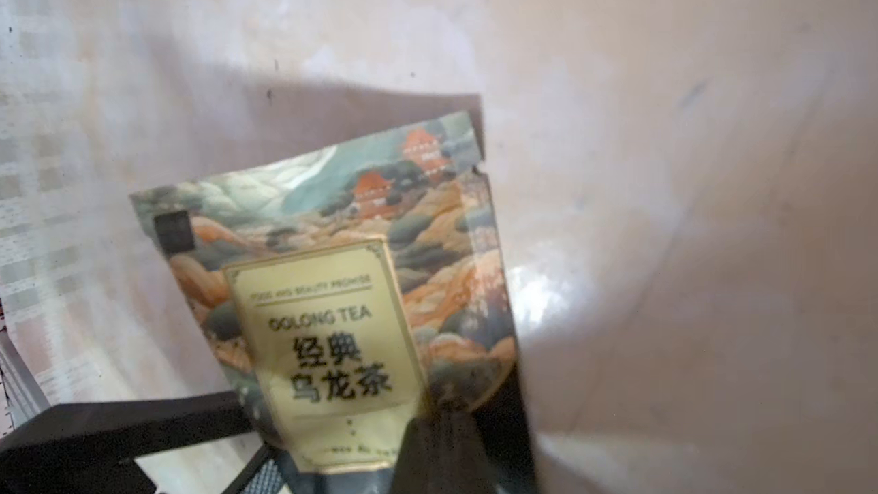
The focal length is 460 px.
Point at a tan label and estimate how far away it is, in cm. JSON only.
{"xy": [325, 328], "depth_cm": 9.3}
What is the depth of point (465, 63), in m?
0.08
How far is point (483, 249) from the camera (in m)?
0.08
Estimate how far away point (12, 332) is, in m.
0.36
